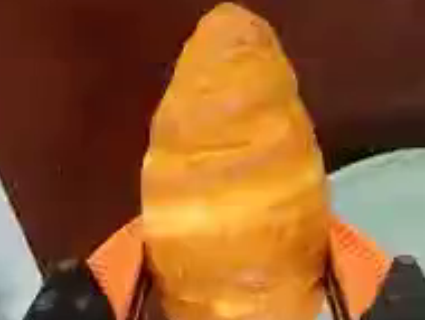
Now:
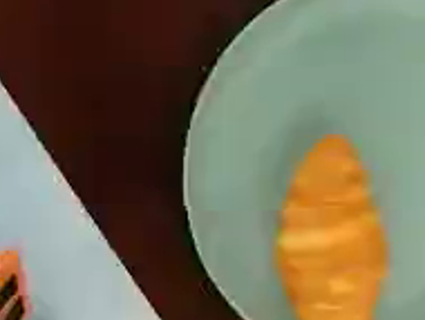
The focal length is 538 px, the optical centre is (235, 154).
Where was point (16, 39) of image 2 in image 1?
[32, 143]
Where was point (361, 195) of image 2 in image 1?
out of view
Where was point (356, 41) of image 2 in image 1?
[421, 216]
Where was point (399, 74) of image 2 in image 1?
out of view
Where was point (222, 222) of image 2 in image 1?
out of view
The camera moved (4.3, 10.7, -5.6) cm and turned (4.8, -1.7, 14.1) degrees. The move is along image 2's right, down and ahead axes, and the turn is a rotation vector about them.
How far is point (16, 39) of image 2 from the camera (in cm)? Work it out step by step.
Same point in image 1: (32, 143)
Lens distortion: small
Without the rotation = (32, 143) rotated by (-4.8, 1.7, -14.1) degrees = (58, 235)
Parallax in y = 235 − 39 = 196 px
Pixels from centre = 235 − 154 = 81 px
Depth = (focal length × move down − pixels from centre × move ahead) / parallax = (538 × 10.7 − 81 × (-5.6)) / 196 = (5756.6 − (-453.6)) / 196 = 6210.2 / 196 = 31.7 cm
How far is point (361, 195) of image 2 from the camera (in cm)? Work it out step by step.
Same point in image 1: out of view, so can't triangulate
Depth by eye ≈ 33.7 cm
